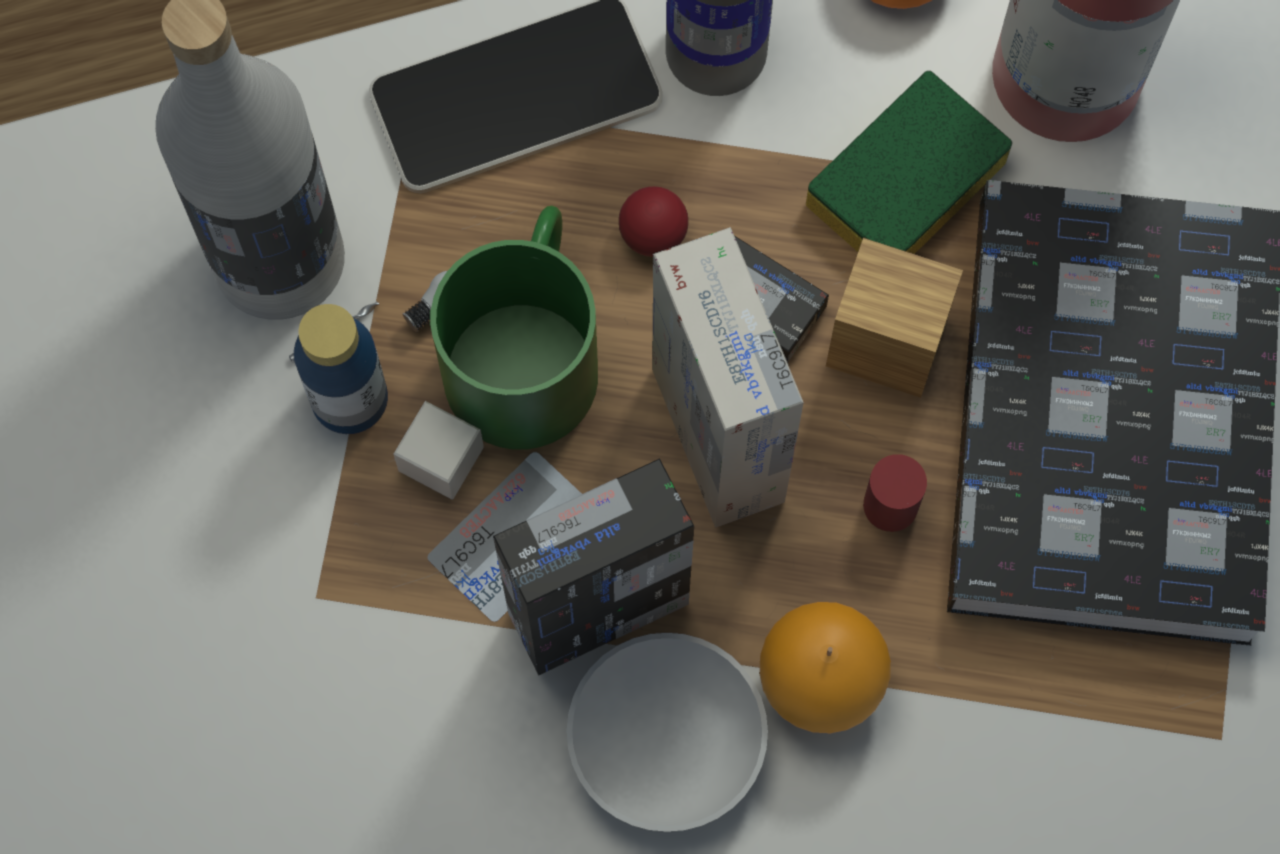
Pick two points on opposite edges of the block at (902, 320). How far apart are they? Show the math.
Actual size ≈ 5.6 cm
Edge pixels: (842, 300), (941, 333)
Apparent size = √((941 - 842)² + (333 - 300)²) = 104 px
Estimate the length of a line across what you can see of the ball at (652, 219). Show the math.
Actual size ≈ 3.9 cm
Edge pixels: (620, 233), (684, 206)
Apparent size = √((684 - 620)² + (233 - 206)²) = 69 px
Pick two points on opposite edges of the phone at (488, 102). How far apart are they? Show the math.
Actual size ≈ 16.0 cm
Edge pixels: (386, 139), (644, 48)
Apparent size = √((644 - 386)² + (139 - 48)²) = 274 px
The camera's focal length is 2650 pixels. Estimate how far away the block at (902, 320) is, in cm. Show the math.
Depth = focal length · actual size / apparent size = 2650 · 5.6 / 104 = 142.7 cm
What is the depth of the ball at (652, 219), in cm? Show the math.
Depth = focal length · actual size / apparent size = 2650 · 3.9 / 69 = 149.8 cm
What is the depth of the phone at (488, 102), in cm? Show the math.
Depth = focal length · actual size / apparent size = 2650 · 16.0 / 274 = 154.7 cm
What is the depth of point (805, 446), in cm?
148.1
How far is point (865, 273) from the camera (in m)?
1.430
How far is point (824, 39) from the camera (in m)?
1.558
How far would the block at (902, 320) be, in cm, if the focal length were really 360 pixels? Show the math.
Depth = focal length · actual size / apparent size = 360 · 5.6 / 104 = 19.4 cm
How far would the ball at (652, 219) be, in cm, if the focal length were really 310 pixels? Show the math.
Depth = focal length · actual size / apparent size = 310 · 3.9 / 69 = 17.5 cm
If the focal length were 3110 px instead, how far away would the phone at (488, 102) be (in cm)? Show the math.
Depth = focal length · actual size / apparent size = 3110 · 16.0 / 274 = 181.6 cm
